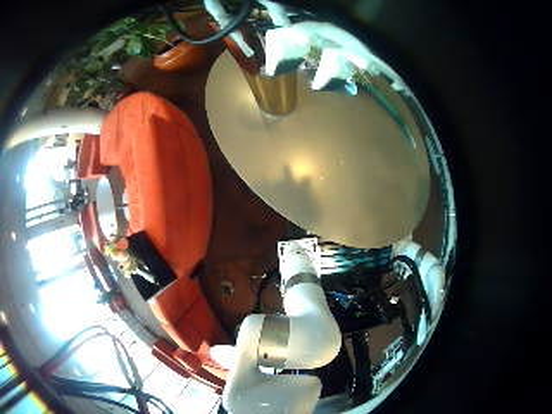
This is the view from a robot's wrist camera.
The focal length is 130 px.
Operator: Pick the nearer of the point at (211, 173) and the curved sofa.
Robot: The curved sofa.
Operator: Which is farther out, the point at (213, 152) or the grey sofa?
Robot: The camera can't see the grey sofa from here.
